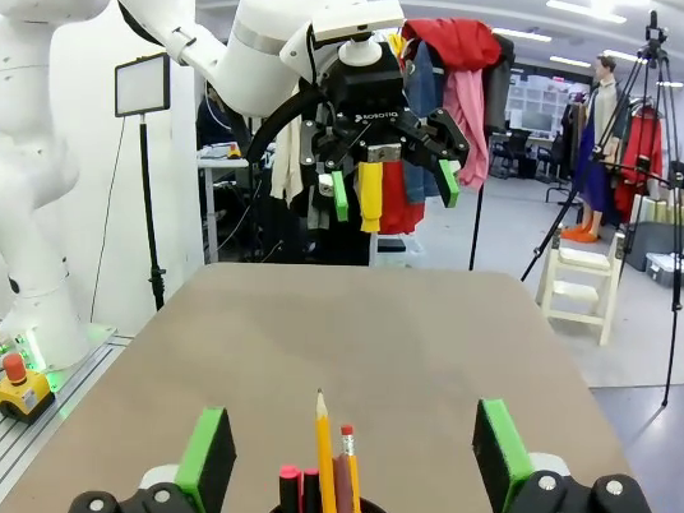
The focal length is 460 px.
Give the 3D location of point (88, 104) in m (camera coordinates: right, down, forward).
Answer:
(-0.994, -0.612, 1.571)

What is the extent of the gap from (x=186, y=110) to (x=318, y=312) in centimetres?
148.1

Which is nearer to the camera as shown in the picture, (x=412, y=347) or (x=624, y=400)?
(x=412, y=347)

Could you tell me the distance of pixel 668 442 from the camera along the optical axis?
1558 millimetres

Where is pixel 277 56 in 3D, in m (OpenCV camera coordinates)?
(-0.071, -0.222, 0.479)

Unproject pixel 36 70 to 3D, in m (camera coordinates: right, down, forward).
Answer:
(-0.487, -0.304, 0.586)

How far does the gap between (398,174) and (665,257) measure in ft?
9.777

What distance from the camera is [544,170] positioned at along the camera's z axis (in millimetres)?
5469

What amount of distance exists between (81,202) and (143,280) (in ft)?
1.420

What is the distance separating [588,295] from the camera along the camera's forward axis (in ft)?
8.333

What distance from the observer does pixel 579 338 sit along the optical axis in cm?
242.1

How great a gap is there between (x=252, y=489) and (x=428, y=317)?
1.296ft

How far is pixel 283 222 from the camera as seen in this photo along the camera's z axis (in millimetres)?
3099

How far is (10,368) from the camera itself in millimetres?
584

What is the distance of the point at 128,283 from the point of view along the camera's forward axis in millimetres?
1835

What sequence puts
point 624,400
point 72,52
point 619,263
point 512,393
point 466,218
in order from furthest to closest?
point 466,218, point 619,263, point 624,400, point 72,52, point 512,393

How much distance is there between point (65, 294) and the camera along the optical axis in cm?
72.4

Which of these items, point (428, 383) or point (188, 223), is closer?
point (428, 383)

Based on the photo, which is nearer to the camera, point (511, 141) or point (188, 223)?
point (188, 223)

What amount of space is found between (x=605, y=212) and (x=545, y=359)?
3901 millimetres

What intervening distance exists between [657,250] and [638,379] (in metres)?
1.961

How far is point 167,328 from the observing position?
24.95 inches

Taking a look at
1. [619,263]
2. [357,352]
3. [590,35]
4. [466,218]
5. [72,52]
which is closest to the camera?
[357,352]
